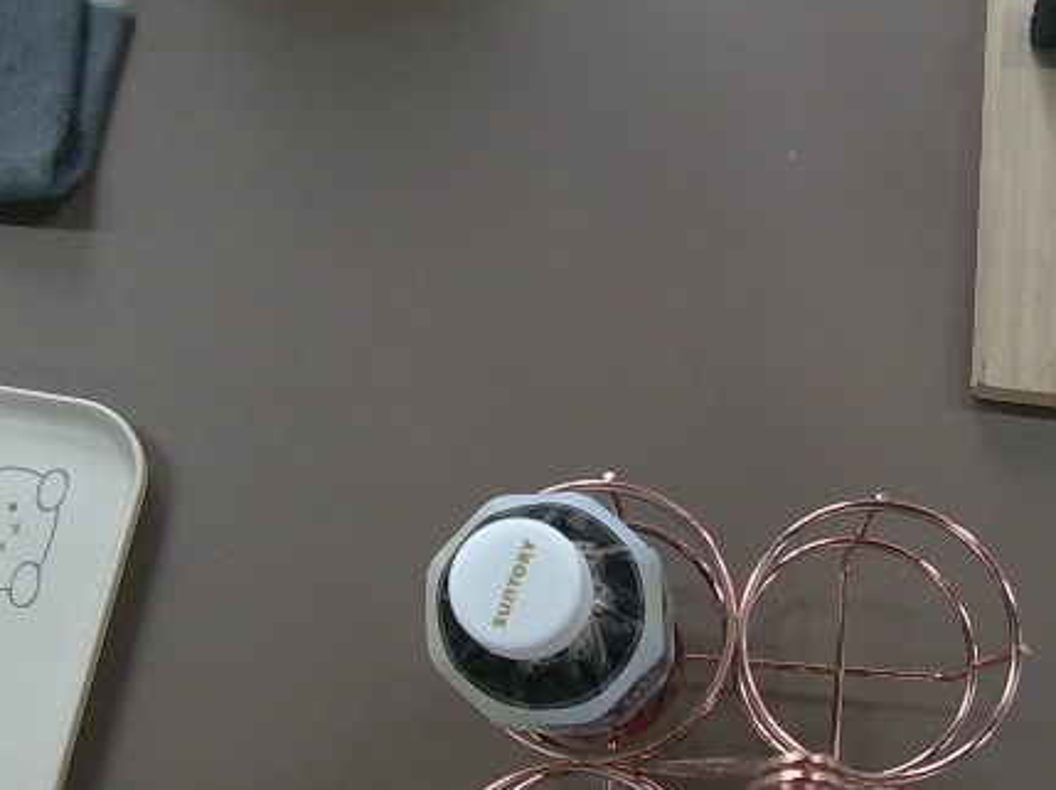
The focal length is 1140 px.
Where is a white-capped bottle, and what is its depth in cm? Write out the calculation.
Location: (547, 604)
Opposite edges: (427, 614), (670, 614)
Apparent span = 670 - 427 = 243 px
Actual span ≈ 6.8 cm
Distance from the camera = focal length · actual span / apparent span = 1140 · 6.8 / 243 = 31.9 cm
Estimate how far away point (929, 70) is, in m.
0.55
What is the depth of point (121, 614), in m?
0.48
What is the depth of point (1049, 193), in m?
0.53
